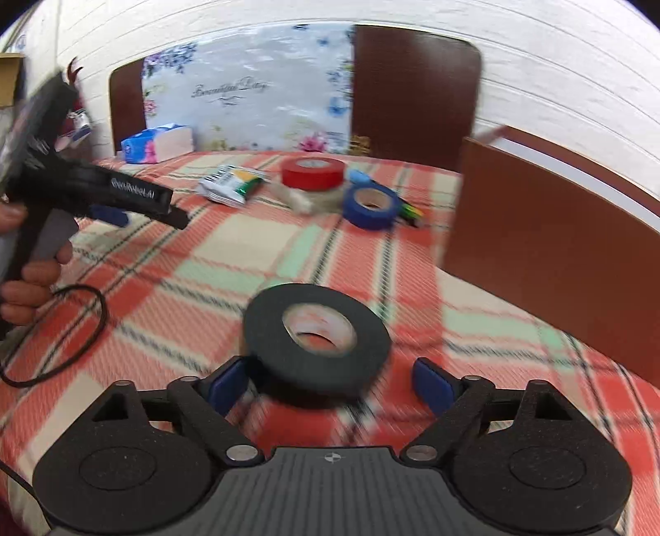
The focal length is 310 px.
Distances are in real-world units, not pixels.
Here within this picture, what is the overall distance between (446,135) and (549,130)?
0.679 ft

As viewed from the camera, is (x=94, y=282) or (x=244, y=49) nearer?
(x=94, y=282)

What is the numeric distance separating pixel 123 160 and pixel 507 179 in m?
0.74

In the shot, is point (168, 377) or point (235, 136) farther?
point (235, 136)

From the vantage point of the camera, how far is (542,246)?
17.6 cm

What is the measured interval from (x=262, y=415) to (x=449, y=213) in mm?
289

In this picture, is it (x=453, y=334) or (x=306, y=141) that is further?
(x=306, y=141)

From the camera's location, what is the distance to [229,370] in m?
0.11

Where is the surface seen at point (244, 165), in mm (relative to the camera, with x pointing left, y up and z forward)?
(138, 191, 431)

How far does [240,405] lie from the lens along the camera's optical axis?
137 millimetres

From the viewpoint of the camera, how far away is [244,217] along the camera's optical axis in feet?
0.98

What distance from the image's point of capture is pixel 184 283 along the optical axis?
210 millimetres

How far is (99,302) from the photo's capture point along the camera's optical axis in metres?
0.19

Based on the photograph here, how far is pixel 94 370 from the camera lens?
0.458 feet

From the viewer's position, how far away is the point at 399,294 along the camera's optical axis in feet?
0.69

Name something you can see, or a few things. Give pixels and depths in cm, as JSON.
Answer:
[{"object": "blue tape roll", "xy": [370, 207], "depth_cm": 30.3}, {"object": "brown panel", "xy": [549, 243], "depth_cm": 17.2}, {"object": "black tape roll", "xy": [317, 335], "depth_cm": 14.1}, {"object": "floral board", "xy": [248, 91], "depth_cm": 47.2}, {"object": "plaid cloth", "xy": [256, 231], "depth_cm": 27.5}, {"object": "green-white packet", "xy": [230, 184], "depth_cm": 31.7}]

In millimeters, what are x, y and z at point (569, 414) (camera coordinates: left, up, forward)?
(-65, -35, 61)

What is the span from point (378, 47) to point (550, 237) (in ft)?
1.39
